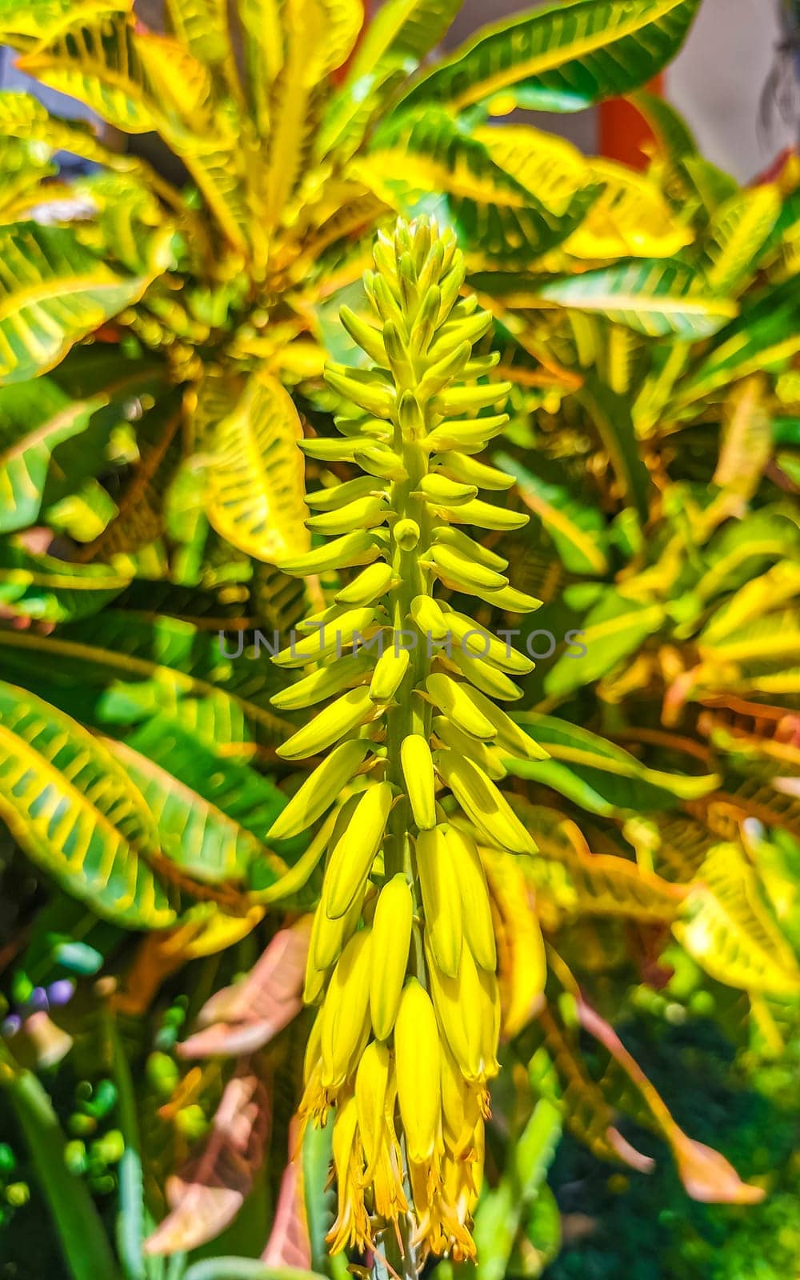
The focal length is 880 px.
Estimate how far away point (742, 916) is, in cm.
31.6
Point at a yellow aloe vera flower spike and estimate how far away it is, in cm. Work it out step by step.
Location: (409, 763)
Edge pixels: (401, 1239), (416, 226)
Size in pixels = sqrt((416 - 401)**2 + (1239 - 226)**2) = 1013 px
Physical size ~ 22.9 cm
Depth = focal length * physical size / size in pixels = 880 * 22.9 / 1013 = 19.9 cm
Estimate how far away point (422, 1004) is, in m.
0.195
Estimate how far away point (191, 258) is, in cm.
31.9
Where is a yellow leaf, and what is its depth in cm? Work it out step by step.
Location: (571, 173)
Edge pixels: (477, 130), (682, 247)
Size in pixels = sqrt((682 - 477)**2 + (247 - 130)**2) = 236 px
Physical size ~ 8.8 cm
Depth = focal length * physical size / size in pixels = 880 * 8.8 / 236 = 32.8 cm
